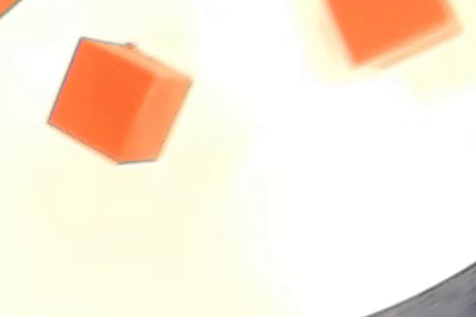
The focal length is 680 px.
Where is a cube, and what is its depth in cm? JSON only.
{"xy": [119, 100], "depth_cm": 15.0}
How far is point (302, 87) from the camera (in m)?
0.158
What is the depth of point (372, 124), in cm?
15.1
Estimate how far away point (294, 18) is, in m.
0.157
